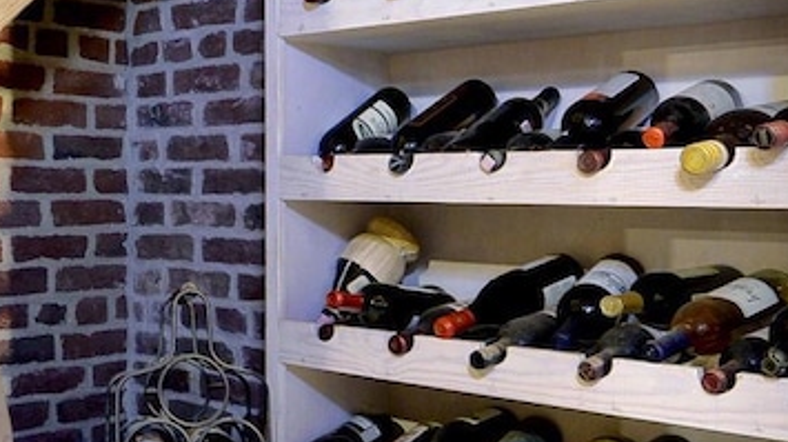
Q1. How wide does the hand have to open to take the dark wine bottle at (511, 294)?
A1. 0.06 m

Q2. please estimate depth for the dark wine bottle at (511, 294)
A2. 1.97 m

